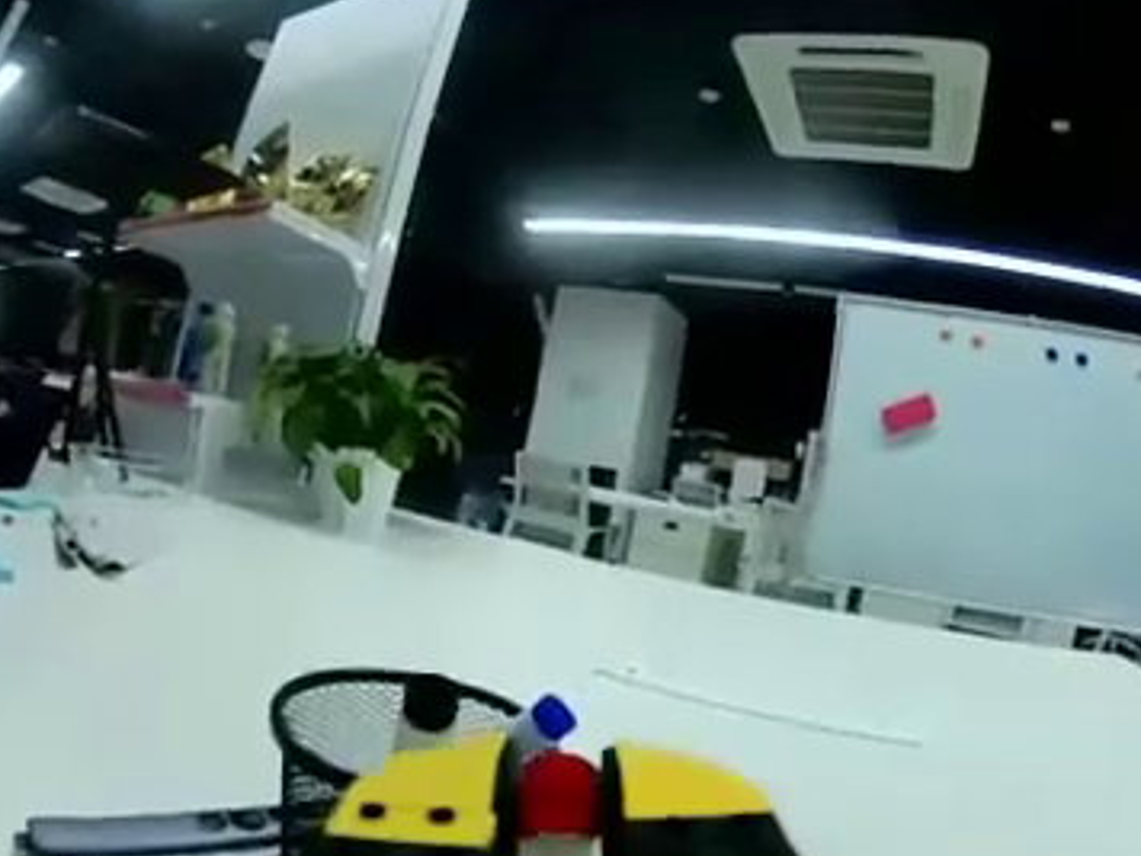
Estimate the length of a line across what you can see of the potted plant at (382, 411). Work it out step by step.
Actual span ≈ 28.8 cm
Opposite edges: (299, 460), (447, 375)
Span in the image = sqrt((447 - 299)^2 + (460 - 375)^2) = 171 px
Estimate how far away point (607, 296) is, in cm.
604.3
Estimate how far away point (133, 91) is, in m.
3.30
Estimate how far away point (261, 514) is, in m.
1.02
